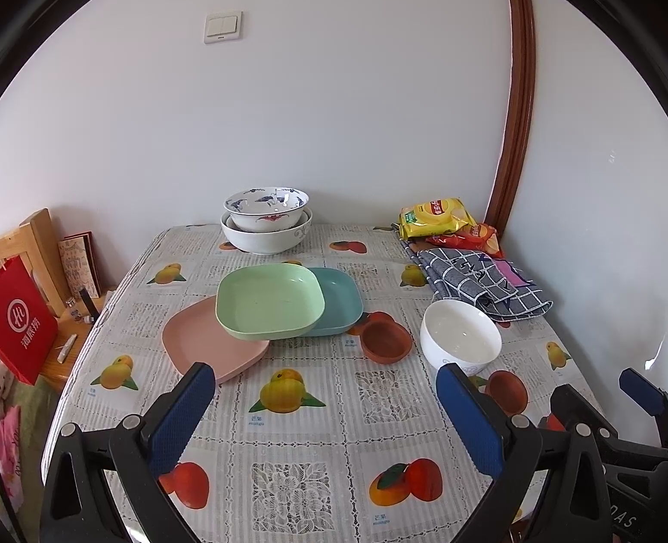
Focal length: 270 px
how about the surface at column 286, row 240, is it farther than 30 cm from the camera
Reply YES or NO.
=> YES
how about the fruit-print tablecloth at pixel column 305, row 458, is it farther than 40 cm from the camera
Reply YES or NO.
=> NO
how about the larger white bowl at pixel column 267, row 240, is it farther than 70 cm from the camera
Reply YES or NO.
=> NO
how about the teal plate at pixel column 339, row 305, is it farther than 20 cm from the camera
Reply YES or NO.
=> YES
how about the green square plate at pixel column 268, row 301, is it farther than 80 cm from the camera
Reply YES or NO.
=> NO
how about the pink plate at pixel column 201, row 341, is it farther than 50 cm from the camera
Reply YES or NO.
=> NO
